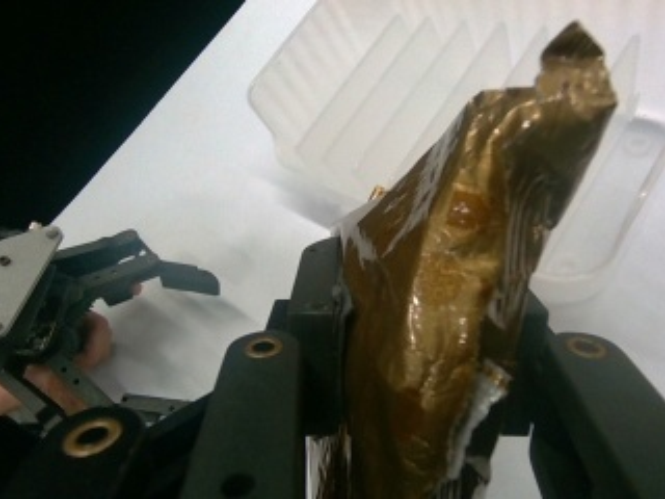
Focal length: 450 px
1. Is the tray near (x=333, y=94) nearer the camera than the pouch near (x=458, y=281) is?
no
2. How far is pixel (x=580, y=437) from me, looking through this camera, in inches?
It's roughly 2.3 in from the lens.
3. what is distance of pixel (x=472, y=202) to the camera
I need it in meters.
Pixel (x=472, y=202) sits about 0.061 m away.
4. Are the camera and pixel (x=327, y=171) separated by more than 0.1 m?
yes
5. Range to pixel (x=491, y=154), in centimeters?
Around 6.1 cm.
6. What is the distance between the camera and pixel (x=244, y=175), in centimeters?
Somewhere near 40.5 cm.
